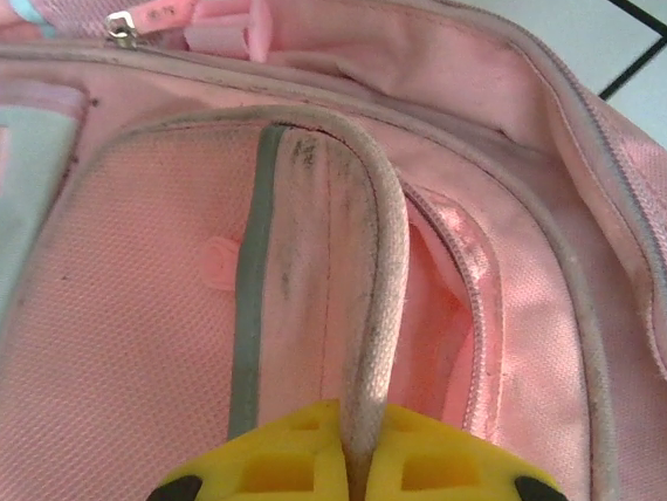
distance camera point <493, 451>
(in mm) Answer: roughly 69 mm
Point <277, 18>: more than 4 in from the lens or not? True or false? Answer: true
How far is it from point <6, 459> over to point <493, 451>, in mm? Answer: roughly 133 mm
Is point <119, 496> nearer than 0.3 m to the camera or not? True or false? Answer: true
